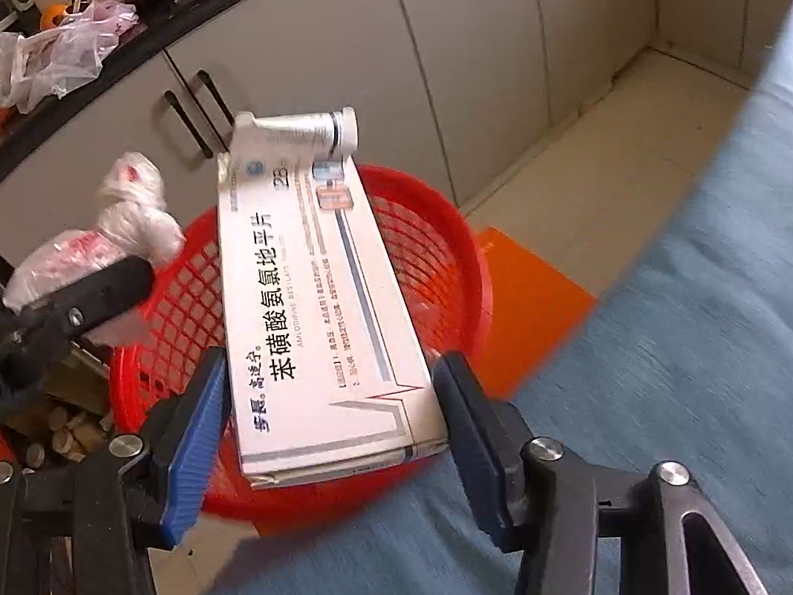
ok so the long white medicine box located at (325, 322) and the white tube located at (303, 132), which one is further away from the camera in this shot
The white tube.
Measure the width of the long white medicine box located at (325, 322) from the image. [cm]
~4.9 cm.
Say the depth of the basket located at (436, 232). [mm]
~230 mm.
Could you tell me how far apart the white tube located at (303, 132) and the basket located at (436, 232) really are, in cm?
~10.8 cm.
